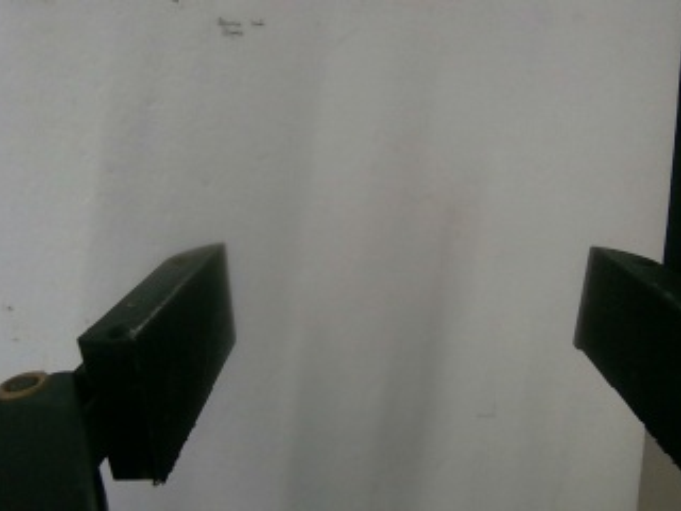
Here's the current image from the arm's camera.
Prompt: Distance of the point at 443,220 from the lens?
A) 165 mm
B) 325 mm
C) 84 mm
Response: A

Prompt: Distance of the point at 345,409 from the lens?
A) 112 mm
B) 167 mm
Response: B

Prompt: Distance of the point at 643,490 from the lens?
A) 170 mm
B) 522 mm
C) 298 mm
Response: A

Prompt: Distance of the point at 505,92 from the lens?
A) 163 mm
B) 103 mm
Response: A

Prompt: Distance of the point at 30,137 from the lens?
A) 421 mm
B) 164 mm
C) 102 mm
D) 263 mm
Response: B

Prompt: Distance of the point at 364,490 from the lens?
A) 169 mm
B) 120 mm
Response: A

